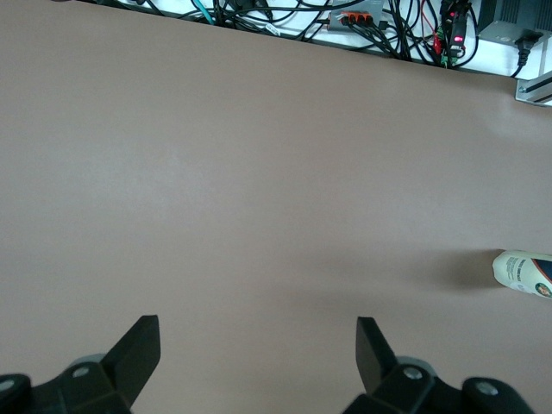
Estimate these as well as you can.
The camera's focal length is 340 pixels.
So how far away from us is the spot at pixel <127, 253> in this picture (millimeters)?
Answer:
Around 604 millimeters.
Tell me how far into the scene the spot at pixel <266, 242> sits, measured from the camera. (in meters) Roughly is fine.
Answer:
Close to 0.62 meters.
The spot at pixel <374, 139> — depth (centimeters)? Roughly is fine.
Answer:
Around 64 centimeters.
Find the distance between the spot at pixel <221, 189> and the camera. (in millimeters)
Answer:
It's about 620 millimeters away.
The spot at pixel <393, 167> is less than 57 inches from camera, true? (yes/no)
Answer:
yes
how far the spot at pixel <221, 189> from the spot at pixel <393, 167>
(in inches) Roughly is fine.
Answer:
About 13 inches apart.
